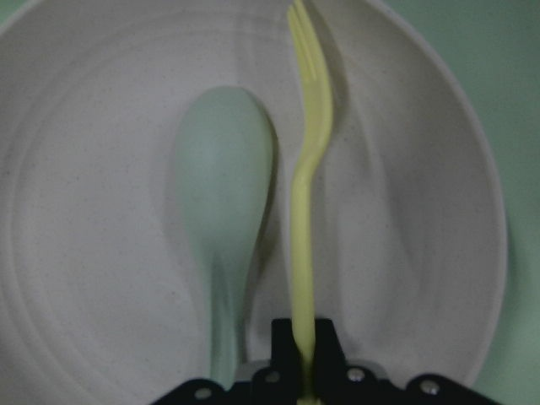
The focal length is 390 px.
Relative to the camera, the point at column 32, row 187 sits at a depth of 15.3 cm.
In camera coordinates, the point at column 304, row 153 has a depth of 14.2 cm.
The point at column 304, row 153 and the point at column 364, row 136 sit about 2.3 cm from each other.
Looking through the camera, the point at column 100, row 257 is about 15.8 cm away.
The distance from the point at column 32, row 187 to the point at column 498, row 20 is 18.8 cm.
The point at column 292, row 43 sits 14.0 cm from the camera.
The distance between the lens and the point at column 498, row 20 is 14.4 cm.
